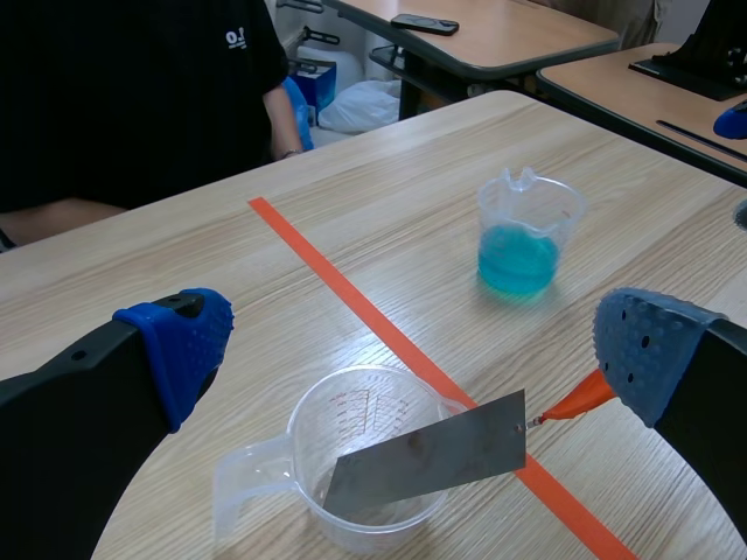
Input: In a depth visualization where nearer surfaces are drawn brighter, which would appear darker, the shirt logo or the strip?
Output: the shirt logo
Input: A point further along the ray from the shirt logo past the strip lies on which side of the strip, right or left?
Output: right
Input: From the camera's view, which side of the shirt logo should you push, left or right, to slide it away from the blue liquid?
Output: right
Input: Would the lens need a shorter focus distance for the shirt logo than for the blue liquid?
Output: no
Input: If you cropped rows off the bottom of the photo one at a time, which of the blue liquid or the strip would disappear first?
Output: the strip
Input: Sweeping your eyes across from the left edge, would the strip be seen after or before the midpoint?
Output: after
